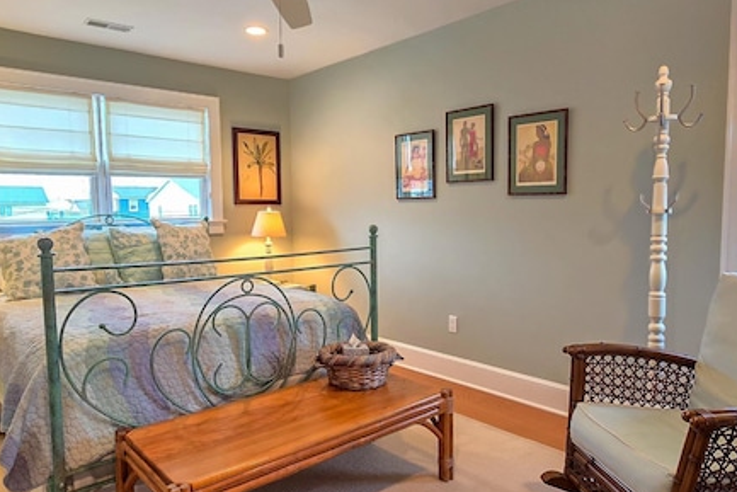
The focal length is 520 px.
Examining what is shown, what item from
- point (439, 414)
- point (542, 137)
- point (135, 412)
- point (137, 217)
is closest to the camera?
point (135, 412)

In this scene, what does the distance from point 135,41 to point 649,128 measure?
3389mm

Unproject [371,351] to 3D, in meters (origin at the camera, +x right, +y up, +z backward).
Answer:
(0.01, -0.50, -2.44)

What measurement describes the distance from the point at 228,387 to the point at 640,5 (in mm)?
2795

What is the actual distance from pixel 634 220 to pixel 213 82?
11.2 ft

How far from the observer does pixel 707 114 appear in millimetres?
2642

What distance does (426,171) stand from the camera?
12.6 ft

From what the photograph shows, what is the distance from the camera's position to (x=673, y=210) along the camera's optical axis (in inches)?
109

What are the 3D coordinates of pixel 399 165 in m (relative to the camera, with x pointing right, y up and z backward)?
(0.22, 0.61, -4.03)

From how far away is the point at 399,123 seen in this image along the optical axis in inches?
158

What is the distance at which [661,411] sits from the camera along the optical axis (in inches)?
82.2

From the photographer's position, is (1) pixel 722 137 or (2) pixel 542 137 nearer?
(1) pixel 722 137

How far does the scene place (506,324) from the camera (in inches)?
137

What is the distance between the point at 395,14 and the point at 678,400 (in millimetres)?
2647

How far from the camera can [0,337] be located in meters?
2.28

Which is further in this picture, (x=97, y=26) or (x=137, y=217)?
(x=137, y=217)

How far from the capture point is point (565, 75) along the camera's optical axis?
10.2 feet

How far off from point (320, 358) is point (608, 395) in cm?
124

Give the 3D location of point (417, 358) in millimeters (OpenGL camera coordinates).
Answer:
(364, -866, -4011)

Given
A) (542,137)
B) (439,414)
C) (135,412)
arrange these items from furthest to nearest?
(542,137) → (439,414) → (135,412)

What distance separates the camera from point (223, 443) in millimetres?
1787

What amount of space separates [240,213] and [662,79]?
3356mm

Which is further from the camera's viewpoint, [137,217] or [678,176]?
[137,217]
